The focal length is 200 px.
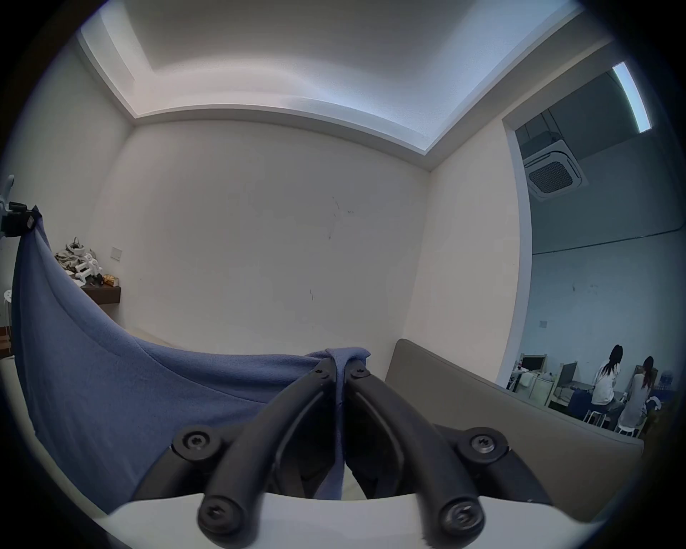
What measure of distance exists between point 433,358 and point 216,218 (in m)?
1.592

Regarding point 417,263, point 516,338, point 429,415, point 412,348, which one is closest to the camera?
point 516,338

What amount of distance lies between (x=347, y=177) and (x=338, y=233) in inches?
17.41

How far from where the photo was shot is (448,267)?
106.9 cm

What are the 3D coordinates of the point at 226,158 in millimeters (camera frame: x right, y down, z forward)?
(-894, -894, 1217)

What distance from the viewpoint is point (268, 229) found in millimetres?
1258

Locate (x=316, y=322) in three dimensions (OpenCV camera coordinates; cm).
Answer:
(-17.3, 30.7, 128.3)

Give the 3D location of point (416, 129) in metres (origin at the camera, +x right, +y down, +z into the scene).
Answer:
(0.642, -1.269, 1.394)

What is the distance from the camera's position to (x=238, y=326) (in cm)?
119.1

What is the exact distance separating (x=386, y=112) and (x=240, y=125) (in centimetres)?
122.9

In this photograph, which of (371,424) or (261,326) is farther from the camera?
(261,326)

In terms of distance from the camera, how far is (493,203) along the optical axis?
777mm

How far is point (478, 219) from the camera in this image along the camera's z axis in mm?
882

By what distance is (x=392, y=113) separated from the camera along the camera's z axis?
131.8 centimetres

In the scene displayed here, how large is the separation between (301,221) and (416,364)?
1132 millimetres

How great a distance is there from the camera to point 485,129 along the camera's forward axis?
82.6 centimetres

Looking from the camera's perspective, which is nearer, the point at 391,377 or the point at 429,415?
the point at 429,415

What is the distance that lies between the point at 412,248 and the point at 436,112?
120.2 centimetres

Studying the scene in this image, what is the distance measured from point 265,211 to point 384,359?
51.97 inches

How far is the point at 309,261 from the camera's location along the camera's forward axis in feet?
4.253

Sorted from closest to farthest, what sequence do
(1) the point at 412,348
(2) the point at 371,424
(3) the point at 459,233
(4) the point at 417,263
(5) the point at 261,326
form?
1. (2) the point at 371,424
2. (3) the point at 459,233
3. (1) the point at 412,348
4. (5) the point at 261,326
5. (4) the point at 417,263

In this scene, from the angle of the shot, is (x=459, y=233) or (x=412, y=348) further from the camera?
(x=412, y=348)

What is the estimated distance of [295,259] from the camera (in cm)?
128.0
